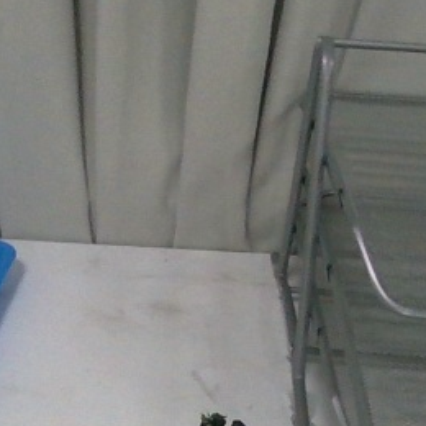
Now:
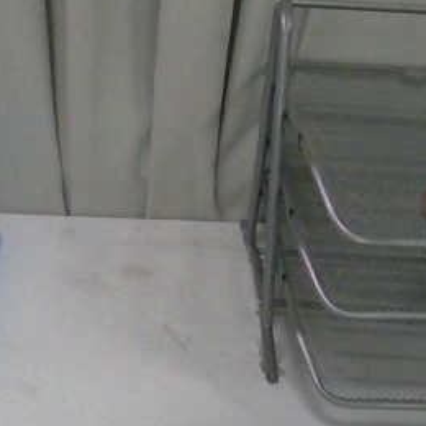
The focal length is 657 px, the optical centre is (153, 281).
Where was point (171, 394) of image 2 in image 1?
out of view
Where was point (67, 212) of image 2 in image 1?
[94, 240]
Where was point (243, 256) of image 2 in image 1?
[274, 293]
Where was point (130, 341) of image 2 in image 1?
[156, 389]
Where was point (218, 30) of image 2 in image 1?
[254, 60]
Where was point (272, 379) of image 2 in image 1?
out of view
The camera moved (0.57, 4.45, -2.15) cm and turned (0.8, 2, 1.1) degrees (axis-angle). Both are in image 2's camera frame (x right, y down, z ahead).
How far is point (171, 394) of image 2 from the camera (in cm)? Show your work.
In image 1: out of view, so can't triangulate
Estimated depth ≈ 49.7 cm
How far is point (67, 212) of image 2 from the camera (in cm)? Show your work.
In image 1: (94, 240)
Lens distortion: small
Corrected for the turn = (94, 240) rotated by (-0.8, -2, -1.1) degrees = (70, 250)
Parallax in y = 250 − 212 = 38 px
Pixels from centre = 250 − 281 = -31 px
Depth = (focal length × move down − pixels from centre × move ahead) / parallax = (657 × 4.45 − (-31) × (-2.15)) / 38 = (2923.65 − 66.65) / 38 = 2857 / 38 = 75.2 cm
